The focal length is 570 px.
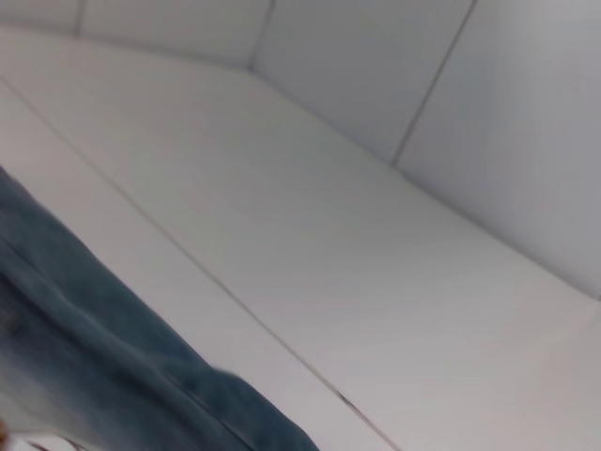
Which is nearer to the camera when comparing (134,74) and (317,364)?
(317,364)

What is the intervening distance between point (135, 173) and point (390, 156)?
494 mm

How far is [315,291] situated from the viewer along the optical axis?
1.701 feet

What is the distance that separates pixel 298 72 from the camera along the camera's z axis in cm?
104.1

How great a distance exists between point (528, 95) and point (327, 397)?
23.93 inches

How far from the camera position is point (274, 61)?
1.066 m

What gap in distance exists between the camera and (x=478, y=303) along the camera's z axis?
2.109 ft

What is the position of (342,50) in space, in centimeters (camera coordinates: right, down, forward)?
(6.1, -30.4, 98.1)

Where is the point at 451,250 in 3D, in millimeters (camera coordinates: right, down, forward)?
(193, 31, 761)

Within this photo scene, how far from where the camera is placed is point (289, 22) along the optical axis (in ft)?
3.377

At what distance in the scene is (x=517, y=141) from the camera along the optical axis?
0.841 meters

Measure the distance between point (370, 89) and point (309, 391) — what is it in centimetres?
67.8

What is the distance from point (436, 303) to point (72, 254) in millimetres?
363

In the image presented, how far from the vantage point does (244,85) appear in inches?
42.10

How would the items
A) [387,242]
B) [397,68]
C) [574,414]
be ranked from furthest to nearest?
[397,68] > [387,242] > [574,414]

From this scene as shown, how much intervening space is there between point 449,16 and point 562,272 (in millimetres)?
418

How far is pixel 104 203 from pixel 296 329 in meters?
0.210

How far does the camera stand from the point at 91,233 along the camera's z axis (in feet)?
1.496

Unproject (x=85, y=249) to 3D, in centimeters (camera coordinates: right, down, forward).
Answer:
(-16.5, 1.7, 42.7)

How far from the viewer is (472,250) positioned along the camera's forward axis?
795 mm

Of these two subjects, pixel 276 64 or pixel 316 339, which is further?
pixel 276 64

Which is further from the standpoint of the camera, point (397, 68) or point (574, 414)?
point (397, 68)

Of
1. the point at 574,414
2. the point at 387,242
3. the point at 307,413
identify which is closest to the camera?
the point at 307,413
